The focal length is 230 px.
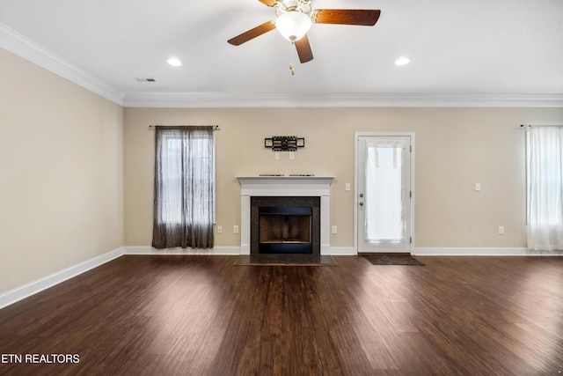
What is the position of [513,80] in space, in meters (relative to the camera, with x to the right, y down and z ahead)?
(3.31, -1.53, 3.35)

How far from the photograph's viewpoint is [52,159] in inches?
109

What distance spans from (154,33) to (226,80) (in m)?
1.16

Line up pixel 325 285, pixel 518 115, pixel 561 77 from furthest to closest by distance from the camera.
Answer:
pixel 518 115 → pixel 561 77 → pixel 325 285

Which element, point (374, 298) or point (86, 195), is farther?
point (86, 195)

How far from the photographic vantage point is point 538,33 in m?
2.29

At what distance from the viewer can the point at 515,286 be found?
2.75 metres

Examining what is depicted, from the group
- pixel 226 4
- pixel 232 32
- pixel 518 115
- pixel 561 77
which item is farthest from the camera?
pixel 518 115

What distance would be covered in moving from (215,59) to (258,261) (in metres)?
2.81

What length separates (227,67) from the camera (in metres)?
2.99

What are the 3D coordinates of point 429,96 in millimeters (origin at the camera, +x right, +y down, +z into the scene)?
(2451, -1513, 3881)

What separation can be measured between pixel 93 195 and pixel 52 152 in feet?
2.65

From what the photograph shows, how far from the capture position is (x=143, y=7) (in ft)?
6.47

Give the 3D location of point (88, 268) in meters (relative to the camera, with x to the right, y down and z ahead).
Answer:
(-2.69, 1.12, 3.27)

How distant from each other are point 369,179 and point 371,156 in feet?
1.28

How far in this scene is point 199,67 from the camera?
2.99m

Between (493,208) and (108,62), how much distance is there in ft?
20.0

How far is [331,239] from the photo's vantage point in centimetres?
399

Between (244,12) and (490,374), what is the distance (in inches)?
124

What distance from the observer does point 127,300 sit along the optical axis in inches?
94.7

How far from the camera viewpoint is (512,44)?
2471 millimetres

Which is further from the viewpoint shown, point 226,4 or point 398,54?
point 398,54

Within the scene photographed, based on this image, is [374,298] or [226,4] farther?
[374,298]
